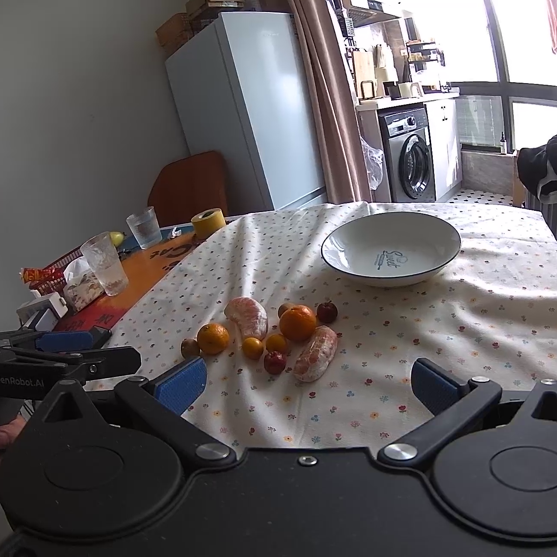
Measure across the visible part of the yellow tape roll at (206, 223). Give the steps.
True size ≈ 7.9 cm
Edges: (194, 230), (223, 215)
Size in pixels = √((223 - 194)² + (230 - 215)²) = 33 px
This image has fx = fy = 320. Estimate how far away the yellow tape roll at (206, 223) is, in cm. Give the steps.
Distance = focal length · true size / size in pixels = 320 · 7.9 / 33 = 76.6 cm
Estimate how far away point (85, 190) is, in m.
1.116
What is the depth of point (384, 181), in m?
1.730
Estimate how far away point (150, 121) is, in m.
1.252
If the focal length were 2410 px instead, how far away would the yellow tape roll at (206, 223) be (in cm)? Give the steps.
Distance = focal length · true size / size in pixels = 2410 · 7.9 / 33 = 576.9 cm
